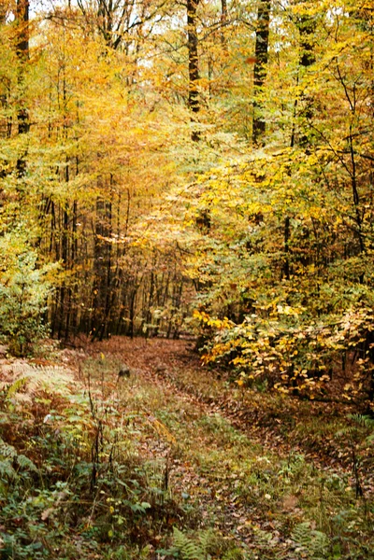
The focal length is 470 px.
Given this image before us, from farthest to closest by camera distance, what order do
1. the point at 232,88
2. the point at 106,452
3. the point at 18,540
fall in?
the point at 232,88 > the point at 106,452 > the point at 18,540

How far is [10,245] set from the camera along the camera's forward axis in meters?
10.5

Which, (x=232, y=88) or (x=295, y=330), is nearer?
(x=295, y=330)

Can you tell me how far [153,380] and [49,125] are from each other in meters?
10.7

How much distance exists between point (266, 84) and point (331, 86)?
3.42 meters

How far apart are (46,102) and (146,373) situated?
36.9 ft

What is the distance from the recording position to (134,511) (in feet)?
16.8

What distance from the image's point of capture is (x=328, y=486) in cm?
724

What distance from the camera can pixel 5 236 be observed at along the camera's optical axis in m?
10.9

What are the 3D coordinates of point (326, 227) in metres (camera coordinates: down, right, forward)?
(-1.37, 3.63, 12.32)

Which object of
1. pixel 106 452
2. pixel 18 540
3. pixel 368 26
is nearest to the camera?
pixel 18 540

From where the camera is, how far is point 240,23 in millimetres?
15695

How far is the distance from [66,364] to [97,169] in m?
10.6

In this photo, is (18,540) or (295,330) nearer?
(18,540)

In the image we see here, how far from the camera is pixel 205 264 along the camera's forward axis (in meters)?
12.9

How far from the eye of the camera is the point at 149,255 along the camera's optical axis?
75.3ft

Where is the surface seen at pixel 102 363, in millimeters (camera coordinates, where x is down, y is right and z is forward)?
(2887, -2919, 16359)

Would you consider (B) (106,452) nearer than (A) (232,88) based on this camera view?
Yes

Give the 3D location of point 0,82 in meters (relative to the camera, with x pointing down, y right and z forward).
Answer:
(-6.41, -6.05, 15.37)

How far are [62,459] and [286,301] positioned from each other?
620 centimetres

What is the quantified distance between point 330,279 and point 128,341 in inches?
748

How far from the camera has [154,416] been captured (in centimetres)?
1015

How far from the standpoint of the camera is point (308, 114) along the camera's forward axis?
35.5ft
